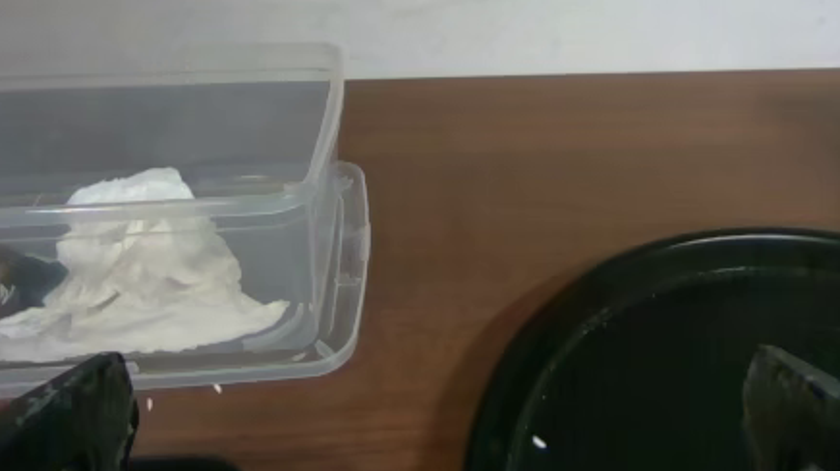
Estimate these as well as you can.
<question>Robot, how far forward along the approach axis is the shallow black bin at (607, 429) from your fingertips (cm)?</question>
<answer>12.7 cm</answer>
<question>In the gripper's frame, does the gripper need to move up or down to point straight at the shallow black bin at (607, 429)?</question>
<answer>down</answer>
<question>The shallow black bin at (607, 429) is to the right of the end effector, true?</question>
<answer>yes</answer>
